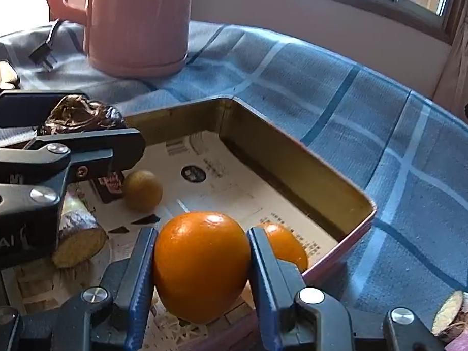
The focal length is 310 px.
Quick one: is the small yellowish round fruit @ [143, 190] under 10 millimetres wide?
no
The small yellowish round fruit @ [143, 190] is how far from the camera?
That's 0.190 metres.
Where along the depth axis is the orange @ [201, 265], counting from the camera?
I'd say 0.092 metres.
